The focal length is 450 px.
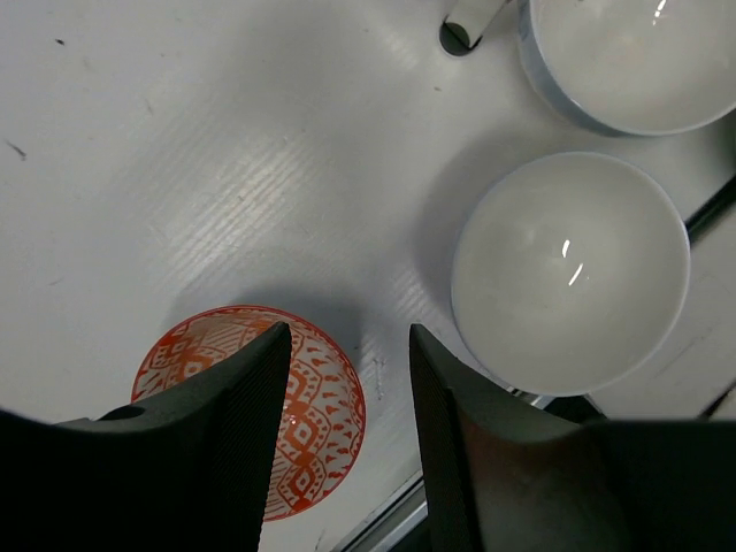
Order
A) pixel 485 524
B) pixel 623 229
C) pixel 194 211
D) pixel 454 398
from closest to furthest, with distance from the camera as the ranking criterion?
pixel 485 524, pixel 454 398, pixel 623 229, pixel 194 211

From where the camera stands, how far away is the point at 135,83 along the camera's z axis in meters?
0.250

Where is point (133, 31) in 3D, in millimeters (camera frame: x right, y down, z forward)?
(-128, -137, 246)

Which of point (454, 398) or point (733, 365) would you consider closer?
point (454, 398)

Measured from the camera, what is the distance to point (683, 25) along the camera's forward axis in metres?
0.256

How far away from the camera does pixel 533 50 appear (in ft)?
0.663

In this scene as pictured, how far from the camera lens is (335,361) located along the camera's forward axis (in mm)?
247

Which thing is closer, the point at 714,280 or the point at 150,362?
the point at 150,362

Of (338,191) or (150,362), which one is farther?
(338,191)

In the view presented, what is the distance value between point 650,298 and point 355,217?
0.164m

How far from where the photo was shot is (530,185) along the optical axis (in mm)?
248

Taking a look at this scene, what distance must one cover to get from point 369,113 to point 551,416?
21.8 cm

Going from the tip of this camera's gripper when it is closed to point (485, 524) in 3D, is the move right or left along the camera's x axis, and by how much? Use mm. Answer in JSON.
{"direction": "right", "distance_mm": 23}

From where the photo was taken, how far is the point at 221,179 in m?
0.261

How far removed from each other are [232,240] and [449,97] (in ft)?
0.497

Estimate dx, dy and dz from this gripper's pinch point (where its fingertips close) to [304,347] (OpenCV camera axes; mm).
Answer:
(-30, 22, 108)

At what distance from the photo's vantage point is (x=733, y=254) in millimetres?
275

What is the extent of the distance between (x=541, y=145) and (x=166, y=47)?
221mm

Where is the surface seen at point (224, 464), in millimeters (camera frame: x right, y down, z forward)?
(-26, 33, 81)

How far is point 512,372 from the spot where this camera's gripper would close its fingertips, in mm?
118

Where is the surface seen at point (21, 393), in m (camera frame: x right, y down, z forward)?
(-0.215, 0.072, 0.277)

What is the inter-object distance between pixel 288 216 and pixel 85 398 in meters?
0.172

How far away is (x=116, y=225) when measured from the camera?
0.263 metres

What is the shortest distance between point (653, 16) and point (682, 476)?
0.311 meters

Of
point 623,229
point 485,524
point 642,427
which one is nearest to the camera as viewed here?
point 642,427

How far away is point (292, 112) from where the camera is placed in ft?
0.840

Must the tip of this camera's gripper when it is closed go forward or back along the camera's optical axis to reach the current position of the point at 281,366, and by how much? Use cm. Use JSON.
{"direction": "back", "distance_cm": 1.9}
